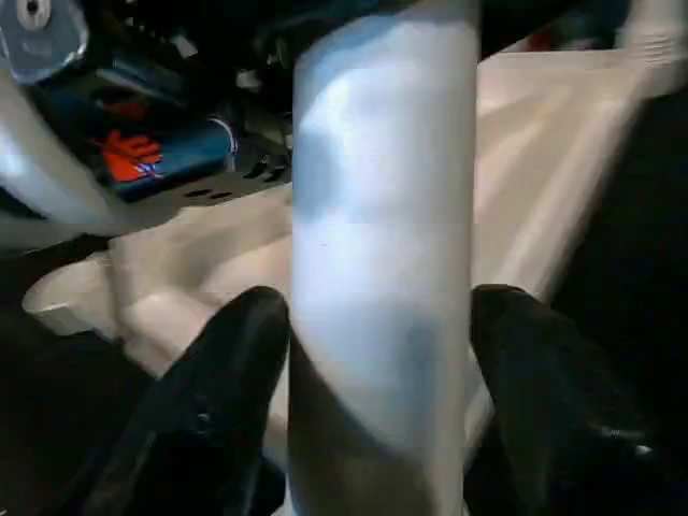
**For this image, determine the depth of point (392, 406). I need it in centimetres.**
Roughly 8 cm from the viewpoint.

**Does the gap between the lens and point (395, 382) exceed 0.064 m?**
yes

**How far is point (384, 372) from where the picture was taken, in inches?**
It's 3 in away.

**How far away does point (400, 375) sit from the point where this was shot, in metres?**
0.08 m or so.

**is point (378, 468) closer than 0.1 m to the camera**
yes

